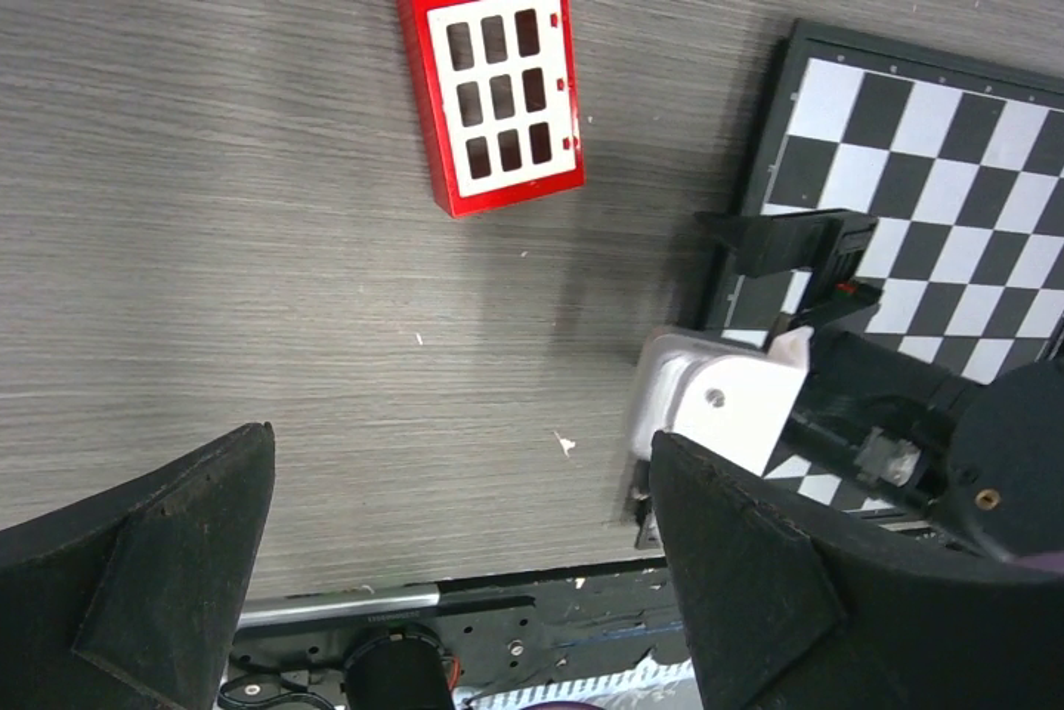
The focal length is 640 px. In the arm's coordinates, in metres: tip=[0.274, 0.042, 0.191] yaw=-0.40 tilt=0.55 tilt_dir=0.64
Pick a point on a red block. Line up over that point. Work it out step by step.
Red block: pixel (486, 45)
Going straight down, the gripper lands at: (356, 254)
Offset right in the image ≈ 0.053 m
Offset up in the image ≈ 0.090 m
Image right, in the arm's axes = (cos(yaw), sin(yaw)) = (cos(-0.40), sin(-0.40)) = (0.921, -0.389)
Image up, in the arm's axes = (-sin(yaw), cos(yaw)) = (0.389, 0.921)
Move = offset right × image right + offset up × image up = 0.053 × (0.921, -0.389) + 0.090 × (0.389, 0.921) = (0.084, 0.062) m
Goal = tip + move = (0.274, 0.042) + (0.084, 0.062) = (0.358, 0.104) m
Length of the move = √(0.084² + 0.062²) = 0.104 m
Lined up before the move (within 0.02 m)? 0.104 ≥ 0.02, so no
